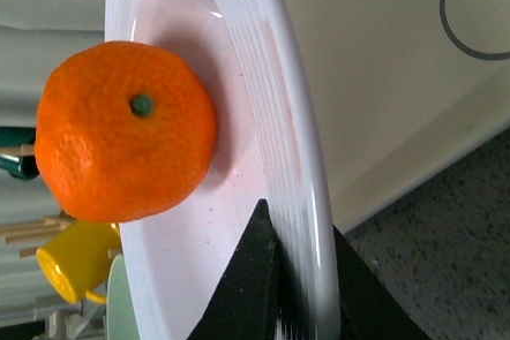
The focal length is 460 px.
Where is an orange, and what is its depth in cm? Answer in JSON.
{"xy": [126, 129], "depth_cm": 14.0}
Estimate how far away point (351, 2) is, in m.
0.20
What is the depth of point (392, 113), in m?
0.18
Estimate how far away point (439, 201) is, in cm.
16.2
